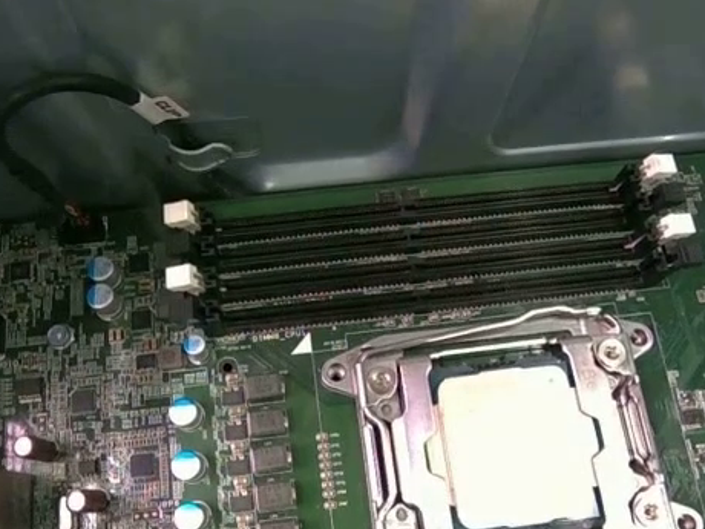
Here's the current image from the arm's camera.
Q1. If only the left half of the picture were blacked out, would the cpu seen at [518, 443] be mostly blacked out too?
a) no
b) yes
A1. a

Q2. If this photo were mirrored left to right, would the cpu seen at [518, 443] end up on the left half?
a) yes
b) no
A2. a

